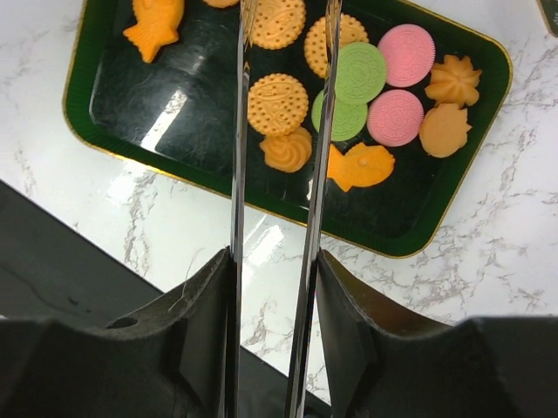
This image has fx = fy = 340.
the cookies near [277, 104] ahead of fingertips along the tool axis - 15 cm.
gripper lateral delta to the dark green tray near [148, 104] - 10 cm left.
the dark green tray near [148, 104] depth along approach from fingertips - 16 cm.
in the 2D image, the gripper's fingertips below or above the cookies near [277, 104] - Below.
